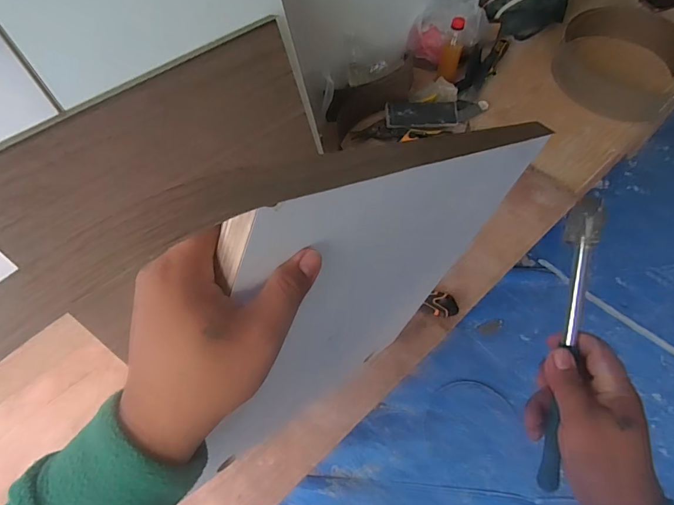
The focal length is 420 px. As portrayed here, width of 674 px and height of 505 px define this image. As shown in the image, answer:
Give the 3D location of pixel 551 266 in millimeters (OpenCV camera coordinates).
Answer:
(774, 52, 1514)

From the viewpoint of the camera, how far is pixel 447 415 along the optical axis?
4.126ft

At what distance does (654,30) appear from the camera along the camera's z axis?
3.708ft

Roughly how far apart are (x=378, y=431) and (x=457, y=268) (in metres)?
0.664

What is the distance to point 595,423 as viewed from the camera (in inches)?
12.16

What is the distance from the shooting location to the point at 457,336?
4.514 ft

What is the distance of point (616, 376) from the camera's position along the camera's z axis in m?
0.330

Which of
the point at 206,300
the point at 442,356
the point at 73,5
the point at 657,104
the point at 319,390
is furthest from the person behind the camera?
the point at 442,356

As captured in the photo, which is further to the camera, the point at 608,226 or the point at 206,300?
the point at 608,226

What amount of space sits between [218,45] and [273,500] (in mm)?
676

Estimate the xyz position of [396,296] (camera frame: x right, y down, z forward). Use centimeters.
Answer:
(9.7, 7.2, 67.5)

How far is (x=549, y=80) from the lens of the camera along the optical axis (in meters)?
1.129

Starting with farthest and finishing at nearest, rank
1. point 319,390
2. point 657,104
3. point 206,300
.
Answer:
point 657,104 > point 319,390 > point 206,300

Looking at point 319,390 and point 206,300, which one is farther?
point 319,390

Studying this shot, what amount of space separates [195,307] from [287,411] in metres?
0.546

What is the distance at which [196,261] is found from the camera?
0.675 feet

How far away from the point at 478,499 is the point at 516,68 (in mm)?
1194

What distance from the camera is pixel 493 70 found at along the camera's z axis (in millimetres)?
1156

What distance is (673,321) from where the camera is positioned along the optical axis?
1369mm

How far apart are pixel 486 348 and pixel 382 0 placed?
106.8cm

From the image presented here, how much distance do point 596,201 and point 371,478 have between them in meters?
1.347

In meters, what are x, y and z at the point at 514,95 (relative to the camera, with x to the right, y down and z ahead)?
(0.463, -0.407, 1.098)
